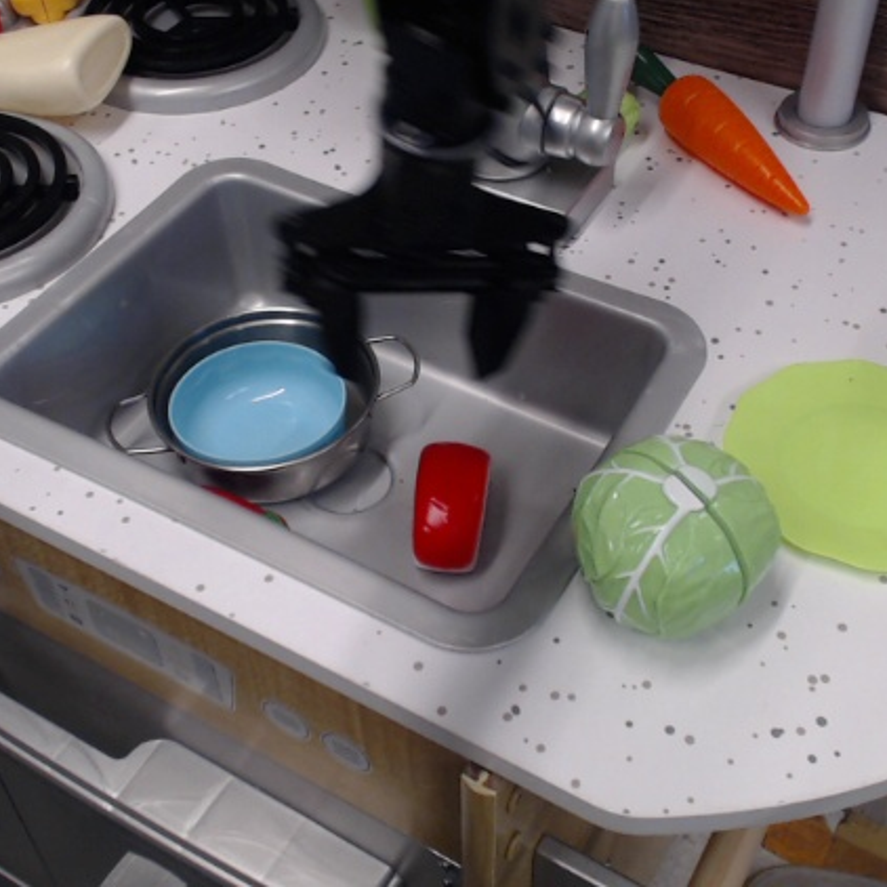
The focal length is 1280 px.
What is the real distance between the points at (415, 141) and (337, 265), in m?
0.064
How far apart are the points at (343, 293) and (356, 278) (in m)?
0.011
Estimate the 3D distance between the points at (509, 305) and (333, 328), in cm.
6.3
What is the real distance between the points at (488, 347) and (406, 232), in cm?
6.3
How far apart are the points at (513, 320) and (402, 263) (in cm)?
4.5
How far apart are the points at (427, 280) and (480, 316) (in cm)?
3.3
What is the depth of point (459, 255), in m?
0.458
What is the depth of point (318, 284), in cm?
43.7
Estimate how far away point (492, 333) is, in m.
0.464
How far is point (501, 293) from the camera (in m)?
0.450
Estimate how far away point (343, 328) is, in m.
0.453
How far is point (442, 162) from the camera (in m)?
0.398
